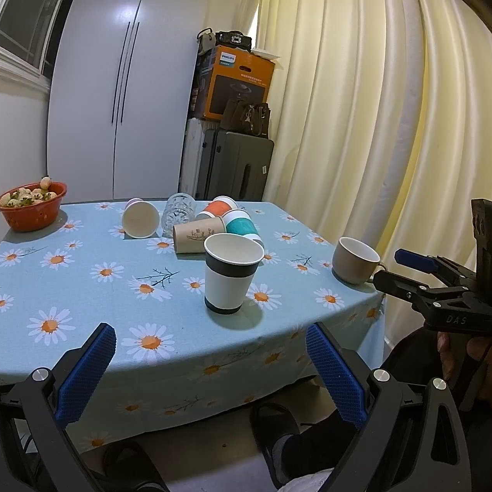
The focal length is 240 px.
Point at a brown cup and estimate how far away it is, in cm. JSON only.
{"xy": [188, 236], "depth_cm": 40.8}
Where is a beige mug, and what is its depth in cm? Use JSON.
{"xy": [356, 260], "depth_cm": 39.8}
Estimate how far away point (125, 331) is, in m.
0.265
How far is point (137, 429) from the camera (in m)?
0.316
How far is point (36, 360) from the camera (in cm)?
19.4
